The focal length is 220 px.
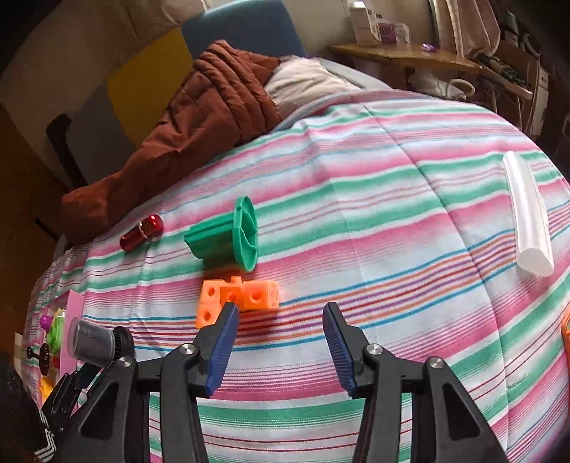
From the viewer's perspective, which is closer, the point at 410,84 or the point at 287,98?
the point at 287,98

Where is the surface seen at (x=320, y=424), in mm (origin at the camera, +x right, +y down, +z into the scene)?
(25, 111, 103)

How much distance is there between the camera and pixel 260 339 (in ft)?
0.49

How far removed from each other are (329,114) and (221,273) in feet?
0.91

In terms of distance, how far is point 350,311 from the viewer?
0.14 metres

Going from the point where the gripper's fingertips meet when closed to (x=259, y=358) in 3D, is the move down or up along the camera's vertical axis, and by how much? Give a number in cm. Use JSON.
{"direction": "down", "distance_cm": 4.2}

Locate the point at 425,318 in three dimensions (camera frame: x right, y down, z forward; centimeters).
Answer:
(9.8, 4.8, 11.9)

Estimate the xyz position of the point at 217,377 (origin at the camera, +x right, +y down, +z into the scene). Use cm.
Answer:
(-2.5, 5.1, 7.3)

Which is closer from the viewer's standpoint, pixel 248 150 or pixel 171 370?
pixel 171 370

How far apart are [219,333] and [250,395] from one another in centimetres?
7.6

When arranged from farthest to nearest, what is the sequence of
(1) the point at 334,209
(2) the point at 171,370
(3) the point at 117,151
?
1. (3) the point at 117,151
2. (1) the point at 334,209
3. (2) the point at 171,370

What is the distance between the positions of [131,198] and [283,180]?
0.25 metres

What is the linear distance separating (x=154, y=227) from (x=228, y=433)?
0.23 metres

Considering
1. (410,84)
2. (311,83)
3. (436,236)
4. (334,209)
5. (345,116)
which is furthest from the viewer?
(410,84)

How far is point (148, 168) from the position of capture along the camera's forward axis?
27.0 centimetres

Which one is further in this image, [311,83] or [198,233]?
[311,83]

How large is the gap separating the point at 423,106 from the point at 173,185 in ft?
1.40

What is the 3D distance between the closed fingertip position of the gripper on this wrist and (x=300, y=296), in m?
0.03

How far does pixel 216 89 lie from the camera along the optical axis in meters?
0.29

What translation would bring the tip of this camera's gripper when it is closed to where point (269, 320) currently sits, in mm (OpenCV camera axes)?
(-9, 17, 27)

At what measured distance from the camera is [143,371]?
0.06m

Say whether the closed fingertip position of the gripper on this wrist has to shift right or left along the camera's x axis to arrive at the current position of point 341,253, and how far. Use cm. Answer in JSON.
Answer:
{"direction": "right", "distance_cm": 4.6}

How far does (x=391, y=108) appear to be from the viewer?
253 millimetres

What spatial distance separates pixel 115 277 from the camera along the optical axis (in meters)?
0.24

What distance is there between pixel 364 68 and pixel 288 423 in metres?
1.07

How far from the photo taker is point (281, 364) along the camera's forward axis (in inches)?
5.31

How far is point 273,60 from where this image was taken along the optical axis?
38.3 centimetres
